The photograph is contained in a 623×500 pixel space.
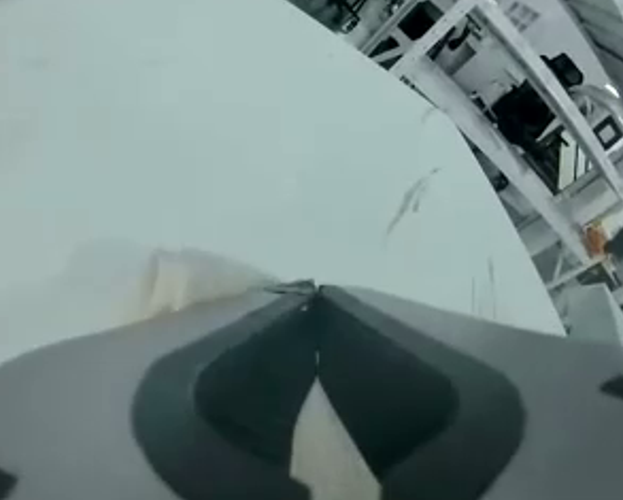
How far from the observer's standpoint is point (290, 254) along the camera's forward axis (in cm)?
15.5

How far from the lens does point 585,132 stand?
1110mm

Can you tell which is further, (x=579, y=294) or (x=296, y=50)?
(x=579, y=294)

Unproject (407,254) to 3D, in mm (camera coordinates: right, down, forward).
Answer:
(64, 5, 220)

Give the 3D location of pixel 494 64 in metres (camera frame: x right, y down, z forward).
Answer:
(3.129, -2.862, 4.290)

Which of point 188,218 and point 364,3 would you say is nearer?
point 188,218

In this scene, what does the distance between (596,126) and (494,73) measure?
4.24 metres

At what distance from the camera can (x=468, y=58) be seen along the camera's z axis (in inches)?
170.66

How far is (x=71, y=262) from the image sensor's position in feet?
0.30

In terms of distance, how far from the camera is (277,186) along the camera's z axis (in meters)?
0.17

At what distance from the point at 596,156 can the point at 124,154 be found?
1818 millimetres

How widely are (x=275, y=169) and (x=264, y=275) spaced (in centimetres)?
6.4

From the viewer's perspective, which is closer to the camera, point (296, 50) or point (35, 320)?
point (35, 320)

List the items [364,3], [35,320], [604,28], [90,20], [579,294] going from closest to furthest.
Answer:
[35,320], [90,20], [604,28], [579,294], [364,3]

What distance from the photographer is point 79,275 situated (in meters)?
0.09

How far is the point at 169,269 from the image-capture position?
0.372 feet

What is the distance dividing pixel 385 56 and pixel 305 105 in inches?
48.71

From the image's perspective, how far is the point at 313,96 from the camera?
242 millimetres

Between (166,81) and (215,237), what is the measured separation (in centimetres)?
9.0

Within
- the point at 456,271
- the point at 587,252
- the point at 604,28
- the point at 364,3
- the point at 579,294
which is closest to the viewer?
the point at 456,271

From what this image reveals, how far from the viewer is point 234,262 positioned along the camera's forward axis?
0.13 metres

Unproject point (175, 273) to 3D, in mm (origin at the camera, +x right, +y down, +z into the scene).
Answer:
(-48, 10, 114)
